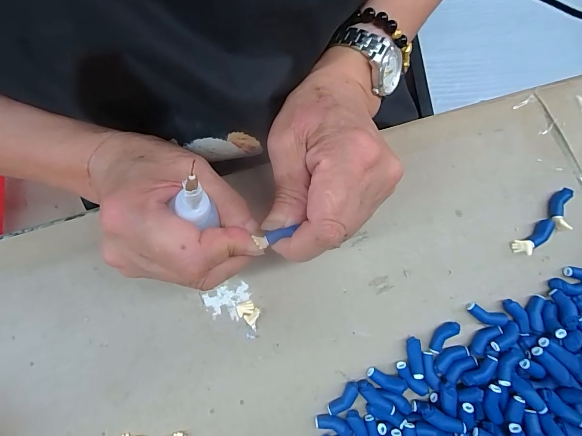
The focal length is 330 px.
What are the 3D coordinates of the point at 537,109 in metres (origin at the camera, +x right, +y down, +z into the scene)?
(0.189, -0.083, 0.257)

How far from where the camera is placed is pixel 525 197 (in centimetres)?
23.9

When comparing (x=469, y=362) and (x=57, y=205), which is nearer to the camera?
(x=469, y=362)

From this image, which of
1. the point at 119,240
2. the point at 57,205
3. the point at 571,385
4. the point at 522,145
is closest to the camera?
the point at 119,240

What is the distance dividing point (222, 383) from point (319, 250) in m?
0.12

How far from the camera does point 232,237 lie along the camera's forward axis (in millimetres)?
174

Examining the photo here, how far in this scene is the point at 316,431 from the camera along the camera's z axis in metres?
0.22

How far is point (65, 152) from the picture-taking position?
209 millimetres

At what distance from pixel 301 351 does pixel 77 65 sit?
0.20m

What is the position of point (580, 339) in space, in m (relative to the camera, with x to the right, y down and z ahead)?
(0.179, 0.075, 0.207)

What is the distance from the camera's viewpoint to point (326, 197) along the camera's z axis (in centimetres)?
16.1

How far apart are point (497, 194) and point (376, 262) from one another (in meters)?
0.10

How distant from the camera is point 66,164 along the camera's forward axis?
0.21 m

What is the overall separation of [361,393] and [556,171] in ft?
0.68

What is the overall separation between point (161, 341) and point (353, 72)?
216 mm

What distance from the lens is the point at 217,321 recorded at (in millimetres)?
227

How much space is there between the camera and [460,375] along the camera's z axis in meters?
0.21

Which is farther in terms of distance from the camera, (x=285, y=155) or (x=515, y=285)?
(x=515, y=285)

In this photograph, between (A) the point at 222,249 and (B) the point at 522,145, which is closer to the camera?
(A) the point at 222,249

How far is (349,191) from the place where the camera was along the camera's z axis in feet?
0.53

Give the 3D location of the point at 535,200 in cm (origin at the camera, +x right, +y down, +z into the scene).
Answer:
(17.4, -1.2, 23.8)

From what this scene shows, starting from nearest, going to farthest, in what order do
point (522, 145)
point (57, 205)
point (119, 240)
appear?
point (119, 240) < point (522, 145) < point (57, 205)

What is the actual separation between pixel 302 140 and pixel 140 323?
16.2 cm
